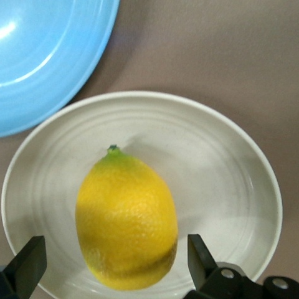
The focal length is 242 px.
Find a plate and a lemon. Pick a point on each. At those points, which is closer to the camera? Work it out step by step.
Plate: at (231, 180), depth ≈ 17.0 cm
Lemon: at (126, 222), depth ≈ 13.6 cm
Compare the depths: 13.6 < 17.0
Closer to the camera: lemon
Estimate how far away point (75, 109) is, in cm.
15.1
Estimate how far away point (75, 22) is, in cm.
14.9
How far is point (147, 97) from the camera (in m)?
0.148
